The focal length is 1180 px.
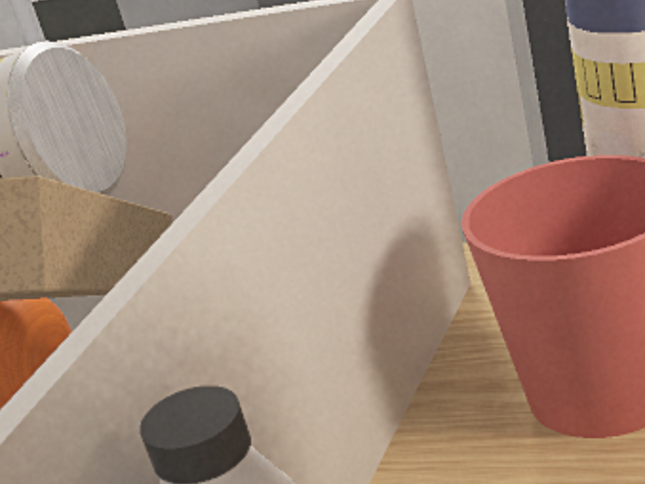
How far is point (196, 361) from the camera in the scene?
0.398 metres

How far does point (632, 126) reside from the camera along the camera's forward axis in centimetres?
53.5

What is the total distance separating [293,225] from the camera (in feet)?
1.538

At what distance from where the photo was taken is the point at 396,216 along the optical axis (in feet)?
1.864

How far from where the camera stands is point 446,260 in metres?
0.629

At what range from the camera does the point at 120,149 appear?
1.766 feet

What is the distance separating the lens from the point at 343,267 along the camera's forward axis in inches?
20.10

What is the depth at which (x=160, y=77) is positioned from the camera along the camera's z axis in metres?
0.657

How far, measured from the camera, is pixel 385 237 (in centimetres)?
55.4
